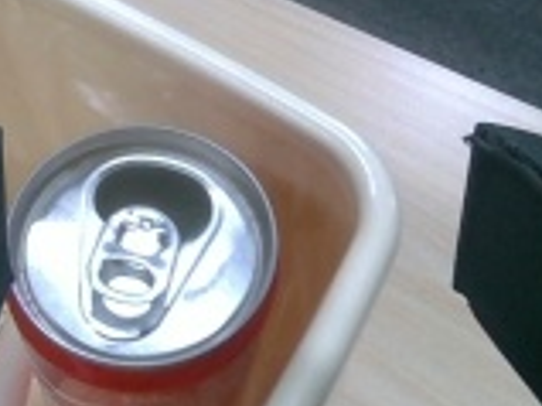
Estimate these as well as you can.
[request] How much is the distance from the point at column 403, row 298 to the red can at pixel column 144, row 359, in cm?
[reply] ~19.9 cm
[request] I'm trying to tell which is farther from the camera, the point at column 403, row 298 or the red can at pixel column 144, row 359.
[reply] The point at column 403, row 298
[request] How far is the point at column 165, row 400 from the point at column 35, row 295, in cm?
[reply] ~3.2 cm
